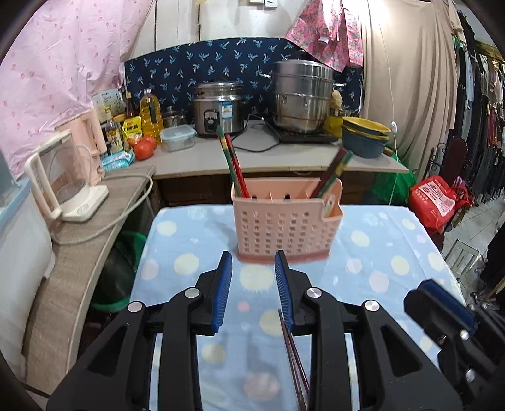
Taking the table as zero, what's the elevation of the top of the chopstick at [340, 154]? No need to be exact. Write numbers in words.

Twenty-one centimetres

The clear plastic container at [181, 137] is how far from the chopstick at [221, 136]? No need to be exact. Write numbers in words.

Fifty-two centimetres

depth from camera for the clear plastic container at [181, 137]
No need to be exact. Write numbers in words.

Seventy-two centimetres

